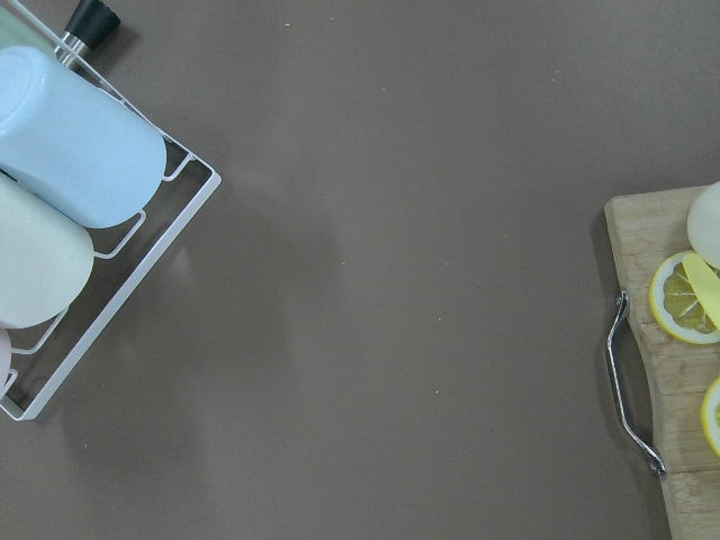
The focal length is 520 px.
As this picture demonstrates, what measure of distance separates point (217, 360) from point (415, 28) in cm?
29.2

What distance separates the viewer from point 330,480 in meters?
0.344

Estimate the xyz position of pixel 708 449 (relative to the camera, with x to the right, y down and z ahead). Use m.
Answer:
(0.206, 0.105, 0.308)

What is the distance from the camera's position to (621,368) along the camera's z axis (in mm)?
338

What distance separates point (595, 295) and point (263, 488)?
0.840ft

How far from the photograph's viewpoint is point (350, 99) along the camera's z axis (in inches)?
15.75

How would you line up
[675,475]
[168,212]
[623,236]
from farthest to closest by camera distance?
[168,212]
[623,236]
[675,475]

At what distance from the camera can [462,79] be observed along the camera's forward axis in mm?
393

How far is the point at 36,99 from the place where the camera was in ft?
0.792

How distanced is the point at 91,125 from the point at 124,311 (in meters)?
0.164

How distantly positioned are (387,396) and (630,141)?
24.7cm

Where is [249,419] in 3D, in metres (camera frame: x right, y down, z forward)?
(-0.076, 0.100, 0.359)

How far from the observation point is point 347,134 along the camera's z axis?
39.5cm

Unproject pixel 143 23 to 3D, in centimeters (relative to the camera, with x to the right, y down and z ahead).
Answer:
(-18.2, -21.0, 43.7)

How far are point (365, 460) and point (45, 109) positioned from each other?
0.886 feet

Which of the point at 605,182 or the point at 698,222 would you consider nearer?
the point at 698,222

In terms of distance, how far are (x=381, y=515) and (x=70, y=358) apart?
0.250 meters

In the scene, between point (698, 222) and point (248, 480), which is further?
point (248, 480)

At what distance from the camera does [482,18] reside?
1.316 feet

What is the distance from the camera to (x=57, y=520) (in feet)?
1.183

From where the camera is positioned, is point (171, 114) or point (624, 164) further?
point (171, 114)

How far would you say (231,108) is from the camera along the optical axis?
41.1 cm

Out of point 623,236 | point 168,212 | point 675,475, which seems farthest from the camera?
point 168,212
